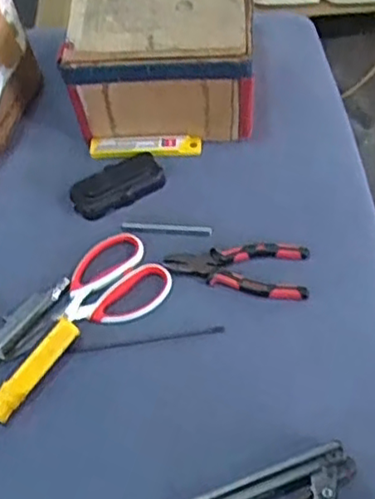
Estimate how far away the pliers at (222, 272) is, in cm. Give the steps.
Edge pixels: (164, 259), (308, 295)
Actual span across the view ≈ 16.1 cm
Span in the image = √((308 − 164)² + (295 − 259)²) = 148 px
Focal length ≈ 650 px
Depth = focal length × actual span / span in the image = 650 × 16.1 / 148 = 70.7 cm
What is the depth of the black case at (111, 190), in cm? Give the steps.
Edge pixels: (73, 206), (161, 166)
Actual span across the view ≈ 11.3 cm
Span in the image = √((161 − 73)² + (206 − 166)²) = 97 px
Depth = focal length × actual span / span in the image = 650 × 11.3 / 97 = 75.7 cm
